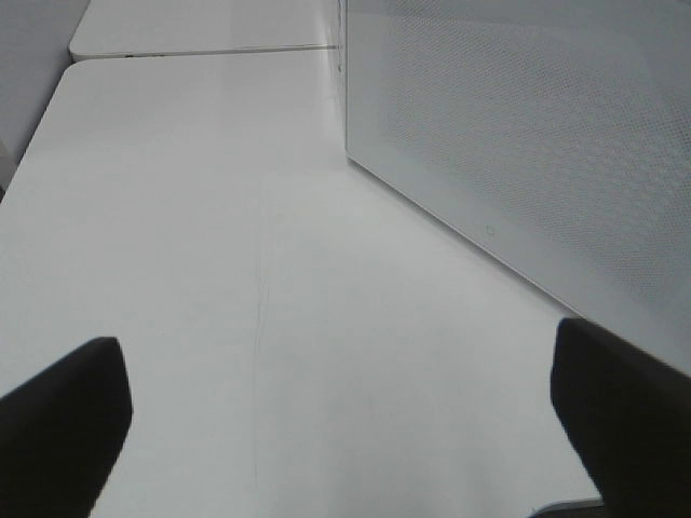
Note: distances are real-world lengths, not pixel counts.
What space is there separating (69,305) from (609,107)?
0.420m

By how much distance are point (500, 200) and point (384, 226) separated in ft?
0.383

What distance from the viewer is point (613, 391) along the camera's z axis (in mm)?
98

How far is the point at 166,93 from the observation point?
63.9 cm

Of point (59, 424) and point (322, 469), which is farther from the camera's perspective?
point (322, 469)

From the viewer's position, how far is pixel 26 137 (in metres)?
0.591

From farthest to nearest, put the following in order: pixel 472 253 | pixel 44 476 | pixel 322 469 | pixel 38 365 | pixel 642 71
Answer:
pixel 472 253 → pixel 38 365 → pixel 322 469 → pixel 642 71 → pixel 44 476

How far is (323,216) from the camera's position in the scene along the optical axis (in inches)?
19.76

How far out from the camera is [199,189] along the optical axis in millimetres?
529

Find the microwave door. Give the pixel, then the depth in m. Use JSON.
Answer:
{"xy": [540, 141], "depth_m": 0.355}

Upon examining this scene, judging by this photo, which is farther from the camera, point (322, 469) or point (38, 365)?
point (38, 365)

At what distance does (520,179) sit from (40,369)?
38.1 cm

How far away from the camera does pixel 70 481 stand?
3.82 inches

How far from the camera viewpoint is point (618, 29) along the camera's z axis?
281 mm

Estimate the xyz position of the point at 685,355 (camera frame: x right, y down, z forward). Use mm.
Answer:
(225, 79, 354)

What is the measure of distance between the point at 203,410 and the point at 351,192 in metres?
0.244

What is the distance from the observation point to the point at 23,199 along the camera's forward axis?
0.524 m

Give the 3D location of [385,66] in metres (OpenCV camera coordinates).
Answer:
(0.034, -0.137, 0.431)
